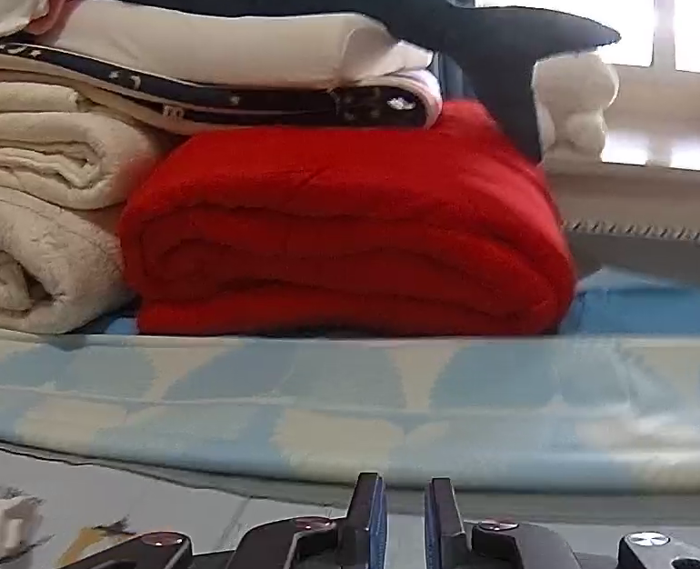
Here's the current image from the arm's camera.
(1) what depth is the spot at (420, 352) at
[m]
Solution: 0.77 m
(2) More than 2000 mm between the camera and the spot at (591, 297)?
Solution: No
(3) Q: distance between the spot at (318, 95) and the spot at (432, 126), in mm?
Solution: 151 mm
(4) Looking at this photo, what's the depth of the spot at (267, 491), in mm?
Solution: 580 mm
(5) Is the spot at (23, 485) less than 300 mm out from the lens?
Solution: No
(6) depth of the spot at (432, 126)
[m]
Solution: 0.86 m
